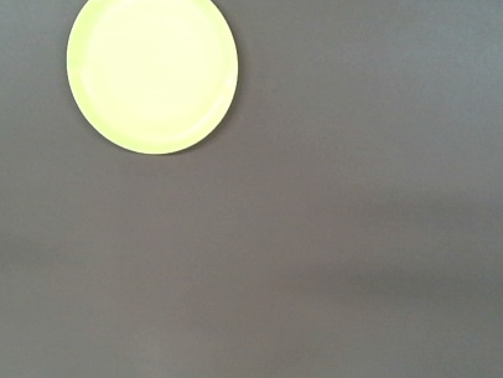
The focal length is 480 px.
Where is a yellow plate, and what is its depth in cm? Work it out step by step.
Location: (151, 47)
Edge pixels: (67, 63), (237, 63)
Apparent size = 237 - 67 = 170 px
Actual size ≈ 18.4 cm
Distance = focal length × actual size / apparent size = 480 × 18.4 / 170 = 52.0 cm
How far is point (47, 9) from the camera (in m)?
0.512
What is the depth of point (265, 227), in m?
0.587
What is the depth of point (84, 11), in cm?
49.9
